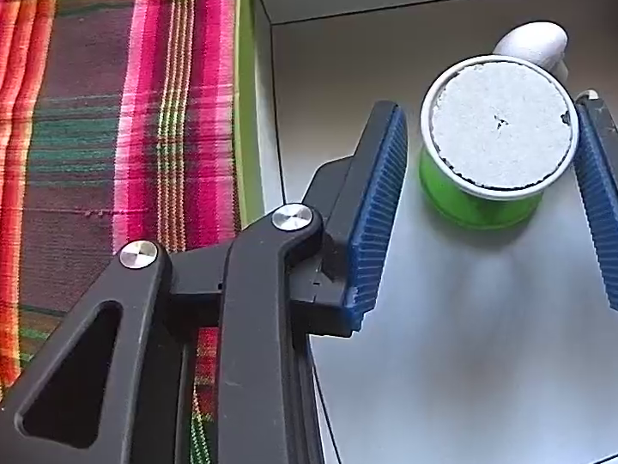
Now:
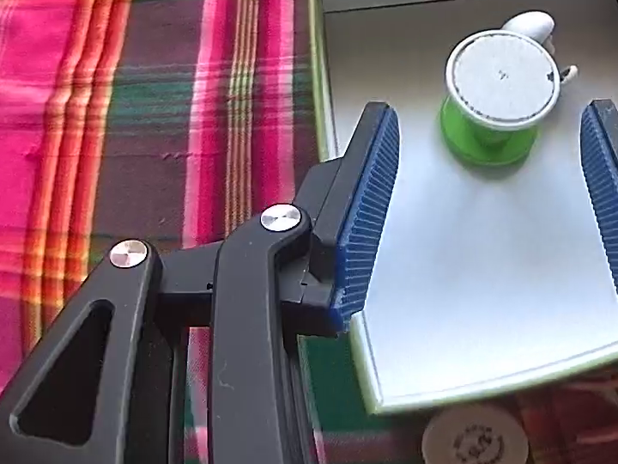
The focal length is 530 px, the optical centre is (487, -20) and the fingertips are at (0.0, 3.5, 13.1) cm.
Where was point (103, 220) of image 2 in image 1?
[29, 288]
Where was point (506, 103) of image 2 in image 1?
[506, 162]
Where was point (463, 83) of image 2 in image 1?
[443, 135]
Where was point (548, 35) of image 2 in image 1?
[559, 55]
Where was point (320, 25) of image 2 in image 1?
[265, 42]
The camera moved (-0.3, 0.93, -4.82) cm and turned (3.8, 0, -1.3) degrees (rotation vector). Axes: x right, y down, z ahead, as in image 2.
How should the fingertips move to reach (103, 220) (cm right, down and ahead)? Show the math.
Match in image 1: (29, 288)
Lens distortion: too large to triangulate
Depth by eye ≈ 12.9 cm
Right of the camera ≈ -12.8 cm
Down from the camera ≈ 8.0 cm
From the fingertips = (right, down, depth) - fingertips = (-12.8, 8.0, 12.9) - (0.0, 3.5, 13.1) = (-12.8, 4.5, -0.2) cm
Between the fingers? no
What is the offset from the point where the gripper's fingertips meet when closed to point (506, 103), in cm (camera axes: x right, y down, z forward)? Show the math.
Match in image 1: (506, 162)
Lens distortion: small
With the camera's turn undone = (506, 162) rotated by (-3.8, 0, 1.3) degrees = (502, 203)
Shift in y = 203 - 103 = 100 px
Pixels from centre = 203 - (-20) = 223 px
Depth = (focal length * move down - pixels from centre * move ahead) / shift = (530 * 0.93 - 223 * (-4.82)) / 100 = (492.9 - (-1074.86)) / 100 = 1567.76 / 100 = 15.7 cm
Right of the camera = (x - centre x) * depth / focal length = (506 - 487) * 15.7 / 530 = 0.6 cm
Down from the camera = (y - centre y) * depth / focal length = (103 - (-20)) * 15.7 / 530 = 3.6 cm
From the fingertips = (right, down, depth) - fingertips = (0.6, 3.6, 15.7) - (0.0, 3.5, 13.1) = (0.6, 0.1, 2.6) cm
Between the fingers? no
